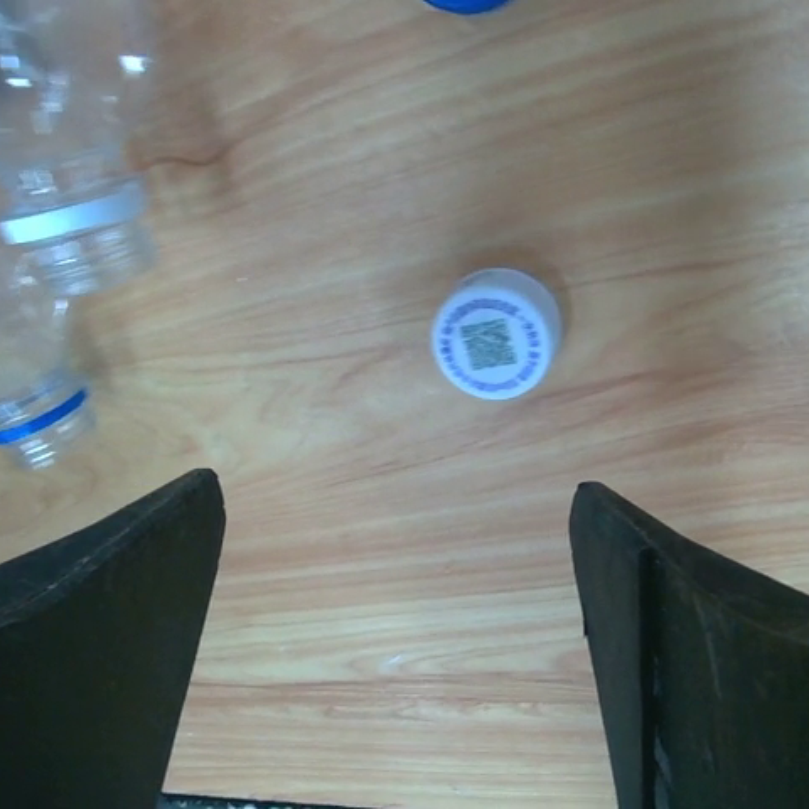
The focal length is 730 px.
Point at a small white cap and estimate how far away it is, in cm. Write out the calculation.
Pixel: (496, 332)
Opposite edges: (468, 391), (526, 275)
Apparent size = sqrt((526 - 468)^2 + (391 - 275)^2) = 130 px
Physical size ≈ 3.1 cm
Distance = focal length * physical size / apparent size = 730 * 3.1 / 130 = 17.4 cm
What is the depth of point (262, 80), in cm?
17.1
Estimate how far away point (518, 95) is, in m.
0.156
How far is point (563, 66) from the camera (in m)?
0.151
